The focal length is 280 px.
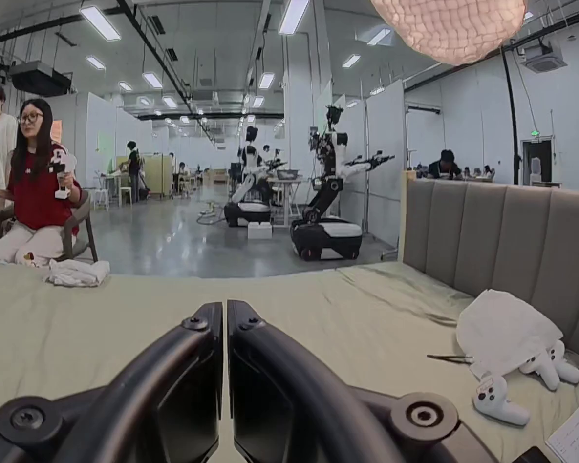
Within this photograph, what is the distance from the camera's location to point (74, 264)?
0.793 meters

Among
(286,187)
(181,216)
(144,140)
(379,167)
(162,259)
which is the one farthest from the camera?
(144,140)

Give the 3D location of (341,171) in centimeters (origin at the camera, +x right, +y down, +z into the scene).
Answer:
(51.1, -55.5, 260.8)

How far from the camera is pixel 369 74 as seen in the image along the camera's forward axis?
7.208 meters

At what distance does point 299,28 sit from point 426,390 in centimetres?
695.7

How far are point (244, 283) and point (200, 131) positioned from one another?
23.262 ft

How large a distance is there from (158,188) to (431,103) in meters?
8.443

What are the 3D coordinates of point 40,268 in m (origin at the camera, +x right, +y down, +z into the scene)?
(-0.986, 0.204, 0.813)

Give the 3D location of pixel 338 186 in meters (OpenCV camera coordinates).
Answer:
(0.508, -0.438, 2.788)

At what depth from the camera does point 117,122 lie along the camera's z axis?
6022 millimetres

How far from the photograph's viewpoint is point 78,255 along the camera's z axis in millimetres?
1254

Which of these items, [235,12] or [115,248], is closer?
[115,248]

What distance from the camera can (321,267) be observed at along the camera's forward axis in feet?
8.439

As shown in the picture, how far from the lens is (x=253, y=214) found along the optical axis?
4025mm

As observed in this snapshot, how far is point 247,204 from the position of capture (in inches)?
163.50

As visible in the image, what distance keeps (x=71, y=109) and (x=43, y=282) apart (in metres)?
6.936

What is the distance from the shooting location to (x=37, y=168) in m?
0.951

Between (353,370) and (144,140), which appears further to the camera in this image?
(144,140)

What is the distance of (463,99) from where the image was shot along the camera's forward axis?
6.153 meters

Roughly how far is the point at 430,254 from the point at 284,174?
3424 millimetres

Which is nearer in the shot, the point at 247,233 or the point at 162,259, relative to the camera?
the point at 162,259

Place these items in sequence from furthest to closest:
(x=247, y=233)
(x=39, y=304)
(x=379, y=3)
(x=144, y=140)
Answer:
1. (x=144, y=140)
2. (x=247, y=233)
3. (x=379, y=3)
4. (x=39, y=304)

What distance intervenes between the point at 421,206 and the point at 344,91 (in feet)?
24.269
